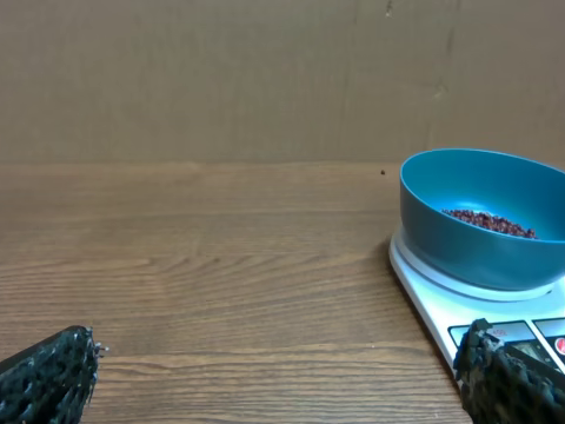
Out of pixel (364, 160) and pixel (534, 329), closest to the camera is pixel (534, 329).
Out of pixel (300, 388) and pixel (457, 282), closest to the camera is pixel (300, 388).
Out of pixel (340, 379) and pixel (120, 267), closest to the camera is pixel (340, 379).
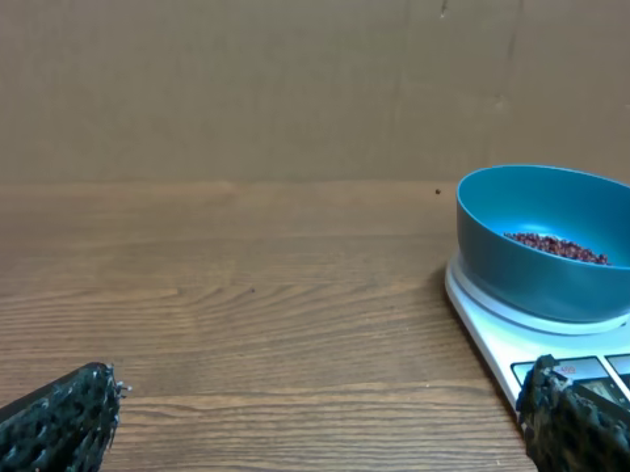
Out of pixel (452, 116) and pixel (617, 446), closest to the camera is pixel (617, 446).
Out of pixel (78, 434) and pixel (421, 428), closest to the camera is pixel (78, 434).
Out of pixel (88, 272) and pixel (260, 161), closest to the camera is pixel (88, 272).
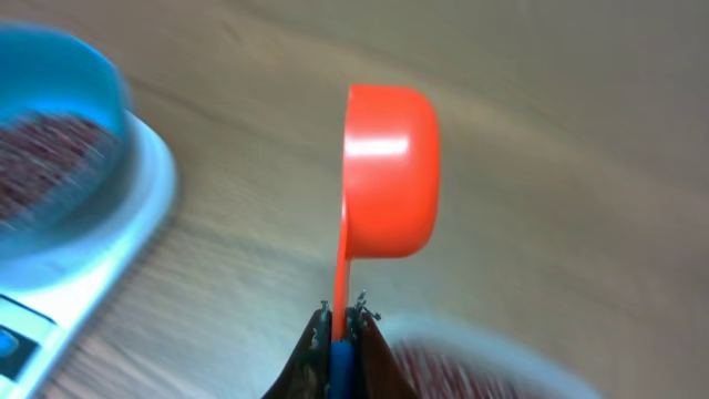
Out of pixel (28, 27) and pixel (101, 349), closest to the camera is pixel (101, 349).
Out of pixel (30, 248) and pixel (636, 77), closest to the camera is pixel (30, 248).
